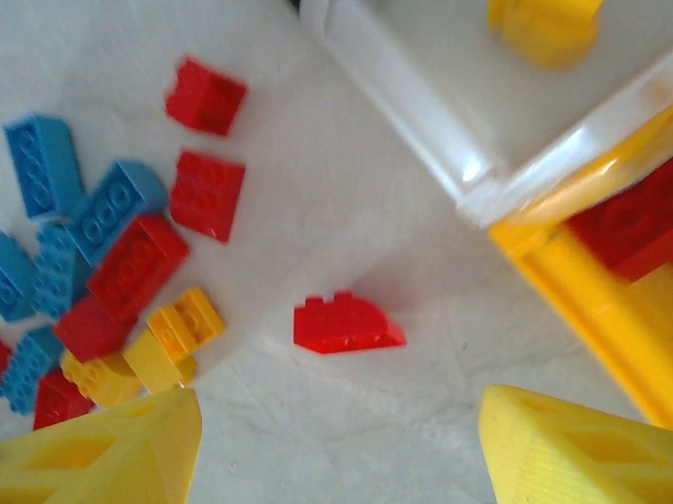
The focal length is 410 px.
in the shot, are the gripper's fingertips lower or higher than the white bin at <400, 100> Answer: lower
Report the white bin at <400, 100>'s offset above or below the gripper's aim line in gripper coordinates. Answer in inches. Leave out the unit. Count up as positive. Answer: 2
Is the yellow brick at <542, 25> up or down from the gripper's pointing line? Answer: up
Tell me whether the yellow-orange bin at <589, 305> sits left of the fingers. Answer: nope
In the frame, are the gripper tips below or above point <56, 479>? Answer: above
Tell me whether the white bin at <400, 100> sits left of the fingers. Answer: nope
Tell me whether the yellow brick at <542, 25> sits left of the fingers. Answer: nope
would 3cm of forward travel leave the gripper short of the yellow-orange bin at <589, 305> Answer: yep
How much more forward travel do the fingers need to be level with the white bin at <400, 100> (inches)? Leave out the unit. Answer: 4
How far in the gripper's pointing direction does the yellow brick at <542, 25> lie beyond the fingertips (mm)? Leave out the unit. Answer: 109
